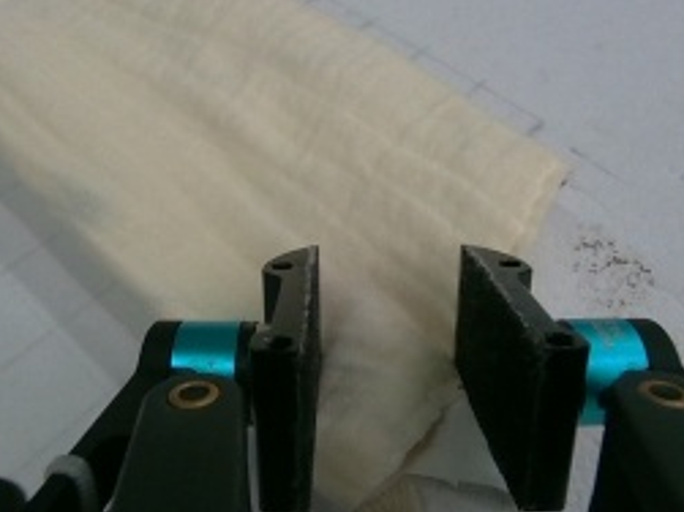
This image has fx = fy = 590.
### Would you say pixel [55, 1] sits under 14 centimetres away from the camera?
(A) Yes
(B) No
B

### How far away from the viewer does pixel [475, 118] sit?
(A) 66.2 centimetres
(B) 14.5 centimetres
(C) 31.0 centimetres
B

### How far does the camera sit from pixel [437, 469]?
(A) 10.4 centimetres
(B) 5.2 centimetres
A

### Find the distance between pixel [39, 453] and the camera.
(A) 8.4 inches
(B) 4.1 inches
B

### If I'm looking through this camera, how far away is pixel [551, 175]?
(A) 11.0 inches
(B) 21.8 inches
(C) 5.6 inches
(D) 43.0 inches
C

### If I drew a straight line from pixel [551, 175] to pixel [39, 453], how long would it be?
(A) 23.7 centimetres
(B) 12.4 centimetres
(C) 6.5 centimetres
B

